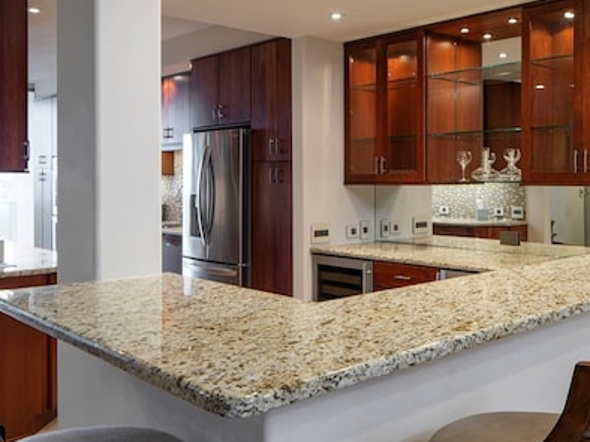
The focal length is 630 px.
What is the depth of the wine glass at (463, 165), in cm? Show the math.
Endpoints: (464, 150), (464, 182)
Physical span ≈ 20.7 cm
Span in the image = 182 − 150 = 32 px
Depth = focal length × physical span ÷ span in the image = 630 × 20.7 ÷ 32 = 407.5 cm
